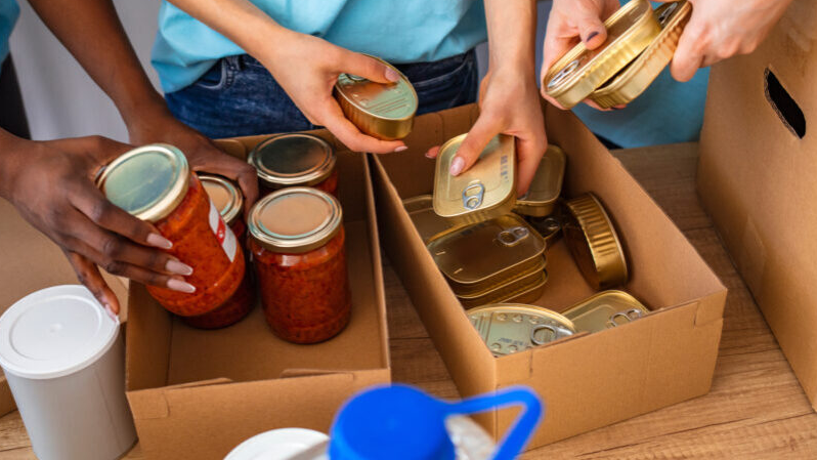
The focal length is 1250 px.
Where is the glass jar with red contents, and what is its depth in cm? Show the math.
Location: (178, 223)
Edges: (133, 150), (225, 299)
Size in the image = sqrt((225 - 133)^2 + (299 - 150)^2) = 175 px
Real size: about 12.7 cm
Depth = focal length * real size / size in the image = 1250 * 12.7 / 175 = 90.7 cm
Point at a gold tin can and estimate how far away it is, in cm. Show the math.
Location: (603, 57)
Edges: (551, 96), (652, 11)
Size in the image = sqrt((652 - 551)^2 + (96 - 11)^2) = 132 px
Real size: about 10.1 cm
Depth = focal length * real size / size in the image = 1250 * 10.1 / 132 = 95.6 cm
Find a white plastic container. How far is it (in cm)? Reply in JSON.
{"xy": [67, 377], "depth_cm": 88.9}
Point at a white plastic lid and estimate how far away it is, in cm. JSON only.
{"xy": [52, 333], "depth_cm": 91.0}
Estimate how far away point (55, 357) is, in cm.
89.2
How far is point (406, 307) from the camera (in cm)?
108.5
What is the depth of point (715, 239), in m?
1.135
